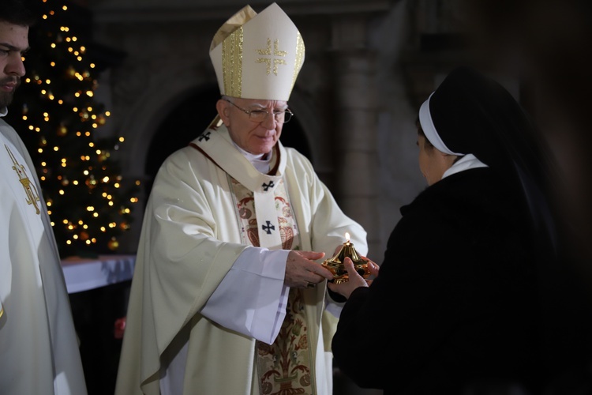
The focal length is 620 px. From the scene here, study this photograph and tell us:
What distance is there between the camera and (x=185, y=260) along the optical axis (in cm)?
270

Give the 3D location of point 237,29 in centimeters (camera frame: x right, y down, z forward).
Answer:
(-30, -85, 315)

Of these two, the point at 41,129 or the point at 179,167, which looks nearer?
the point at 179,167

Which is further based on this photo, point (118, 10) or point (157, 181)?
point (118, 10)

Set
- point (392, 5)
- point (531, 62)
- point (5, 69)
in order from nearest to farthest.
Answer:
point (5, 69)
point (531, 62)
point (392, 5)

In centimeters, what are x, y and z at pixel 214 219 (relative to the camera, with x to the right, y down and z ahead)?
(-39, 10, 298)

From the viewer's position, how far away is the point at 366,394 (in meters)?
5.33

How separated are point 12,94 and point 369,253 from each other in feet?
13.7

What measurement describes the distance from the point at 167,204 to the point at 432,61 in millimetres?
3687

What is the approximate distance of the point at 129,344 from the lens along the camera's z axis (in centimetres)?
303

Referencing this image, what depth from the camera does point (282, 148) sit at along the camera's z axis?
3295mm

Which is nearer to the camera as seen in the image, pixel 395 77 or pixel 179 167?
pixel 179 167

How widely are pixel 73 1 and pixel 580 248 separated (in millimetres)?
5789

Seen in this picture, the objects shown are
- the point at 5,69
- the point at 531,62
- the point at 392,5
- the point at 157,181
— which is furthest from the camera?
the point at 392,5

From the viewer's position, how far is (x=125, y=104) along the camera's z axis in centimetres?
664

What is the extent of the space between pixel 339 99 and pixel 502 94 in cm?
441

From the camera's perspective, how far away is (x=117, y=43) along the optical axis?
21.6ft

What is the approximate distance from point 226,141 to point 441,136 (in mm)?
1486

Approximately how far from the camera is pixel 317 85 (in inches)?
247

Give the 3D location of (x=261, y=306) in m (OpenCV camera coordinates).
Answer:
(-0.15, 0.47, 2.66)

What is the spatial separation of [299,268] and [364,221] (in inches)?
138

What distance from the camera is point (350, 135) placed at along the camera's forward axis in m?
6.12

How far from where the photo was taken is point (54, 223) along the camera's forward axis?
454 centimetres
